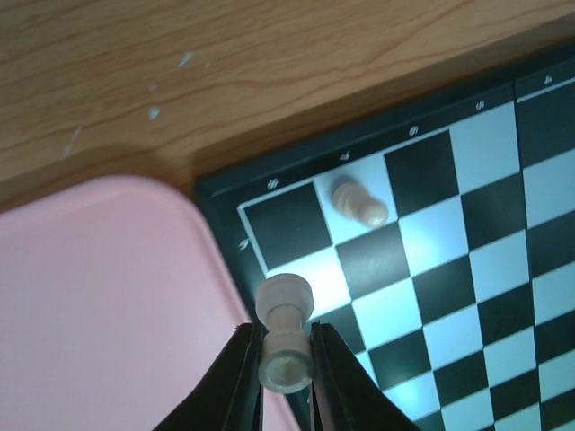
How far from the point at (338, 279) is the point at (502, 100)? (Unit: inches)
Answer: 4.2in
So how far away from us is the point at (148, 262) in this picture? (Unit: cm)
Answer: 15.7cm
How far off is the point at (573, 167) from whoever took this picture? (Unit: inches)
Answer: 6.6in
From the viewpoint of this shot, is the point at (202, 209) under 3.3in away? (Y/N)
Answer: N
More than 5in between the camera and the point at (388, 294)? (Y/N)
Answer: Y
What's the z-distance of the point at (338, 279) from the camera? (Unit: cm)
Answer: 16.3cm
